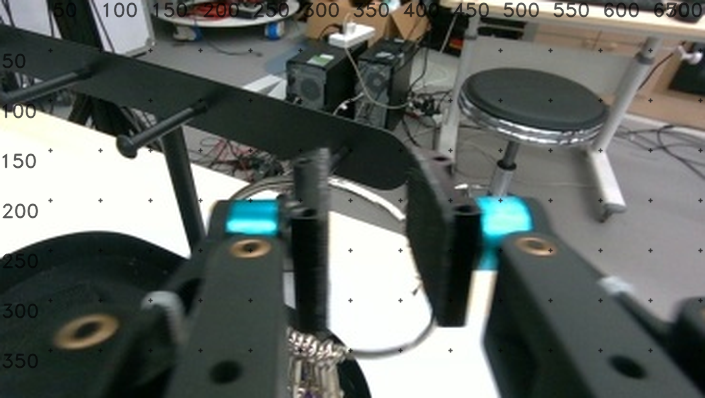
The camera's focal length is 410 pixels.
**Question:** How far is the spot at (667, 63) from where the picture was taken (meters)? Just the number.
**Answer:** 1.88

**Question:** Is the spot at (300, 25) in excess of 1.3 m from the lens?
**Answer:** Yes

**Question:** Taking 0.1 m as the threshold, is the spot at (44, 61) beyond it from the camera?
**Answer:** Yes

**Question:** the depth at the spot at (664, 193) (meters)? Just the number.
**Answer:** 1.57

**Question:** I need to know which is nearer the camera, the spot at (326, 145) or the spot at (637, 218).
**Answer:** spot at (326, 145)

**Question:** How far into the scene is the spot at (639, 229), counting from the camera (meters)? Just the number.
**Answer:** 1.40

